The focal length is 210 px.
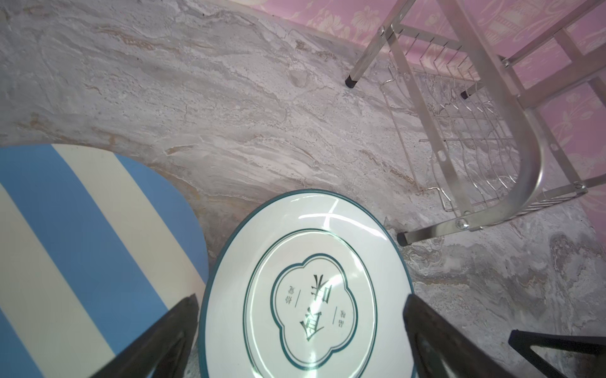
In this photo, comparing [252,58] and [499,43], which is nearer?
[252,58]

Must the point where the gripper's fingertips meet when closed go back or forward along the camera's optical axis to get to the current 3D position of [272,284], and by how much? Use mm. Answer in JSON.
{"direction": "forward", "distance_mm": 105}

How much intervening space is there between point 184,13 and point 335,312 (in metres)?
0.435

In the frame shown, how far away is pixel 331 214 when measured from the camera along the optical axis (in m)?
0.222

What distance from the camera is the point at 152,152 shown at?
27.1 cm

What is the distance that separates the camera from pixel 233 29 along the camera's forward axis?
1.143 ft

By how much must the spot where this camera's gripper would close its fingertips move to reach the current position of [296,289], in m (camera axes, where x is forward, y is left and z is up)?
(0.110, 0.003, -0.043)

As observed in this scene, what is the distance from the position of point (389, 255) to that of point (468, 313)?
0.838 feet

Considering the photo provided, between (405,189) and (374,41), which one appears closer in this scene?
(374,41)

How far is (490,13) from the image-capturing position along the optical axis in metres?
0.450

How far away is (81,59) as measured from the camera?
0.276 metres

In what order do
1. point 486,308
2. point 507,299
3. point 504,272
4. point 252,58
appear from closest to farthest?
point 252,58, point 486,308, point 507,299, point 504,272

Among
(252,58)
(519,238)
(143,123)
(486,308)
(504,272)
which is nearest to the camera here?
(143,123)

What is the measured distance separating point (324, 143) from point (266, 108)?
113mm

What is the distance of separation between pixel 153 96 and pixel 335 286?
1.100ft

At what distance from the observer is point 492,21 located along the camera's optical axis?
1.526 feet

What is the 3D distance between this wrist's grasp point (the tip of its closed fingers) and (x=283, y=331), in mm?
115

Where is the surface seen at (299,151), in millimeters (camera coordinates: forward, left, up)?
(346, 2, 52)

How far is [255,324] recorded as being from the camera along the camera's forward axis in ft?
0.596

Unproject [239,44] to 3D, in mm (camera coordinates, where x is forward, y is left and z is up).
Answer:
(358, 103, 222)

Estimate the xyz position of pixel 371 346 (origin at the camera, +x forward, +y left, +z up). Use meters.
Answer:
(0.194, -0.065, -0.138)

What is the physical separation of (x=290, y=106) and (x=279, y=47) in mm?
102

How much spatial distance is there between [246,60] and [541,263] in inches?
28.58

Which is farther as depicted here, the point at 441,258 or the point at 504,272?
the point at 504,272

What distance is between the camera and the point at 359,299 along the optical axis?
0.210 metres

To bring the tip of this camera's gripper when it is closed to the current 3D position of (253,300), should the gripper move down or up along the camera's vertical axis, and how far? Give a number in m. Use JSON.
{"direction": "down", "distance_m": 0.045}

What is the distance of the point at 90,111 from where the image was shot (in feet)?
0.866
